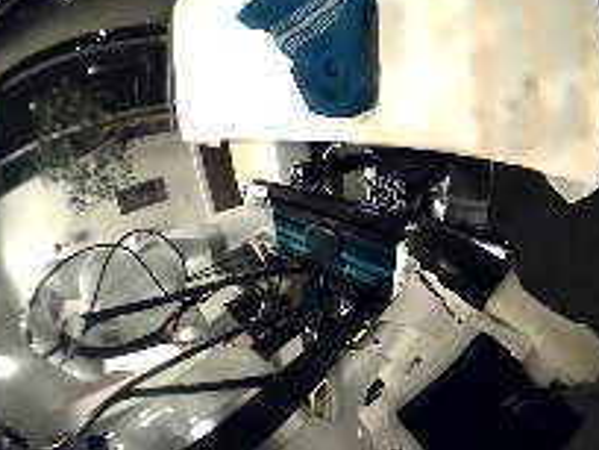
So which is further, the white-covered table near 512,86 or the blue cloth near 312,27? the blue cloth
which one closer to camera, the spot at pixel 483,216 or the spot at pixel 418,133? the spot at pixel 418,133
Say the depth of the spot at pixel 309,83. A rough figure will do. 33 cm
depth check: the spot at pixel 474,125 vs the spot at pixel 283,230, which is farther the spot at pixel 283,230
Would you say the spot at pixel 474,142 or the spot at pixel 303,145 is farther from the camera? the spot at pixel 303,145
